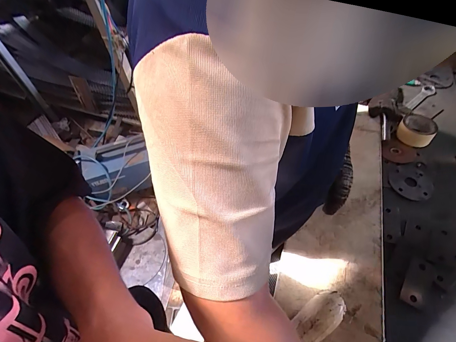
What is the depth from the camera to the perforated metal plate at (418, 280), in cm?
57.3
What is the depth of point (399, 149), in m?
0.79
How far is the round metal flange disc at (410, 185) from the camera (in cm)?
72.4
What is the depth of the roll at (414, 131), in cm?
80.5
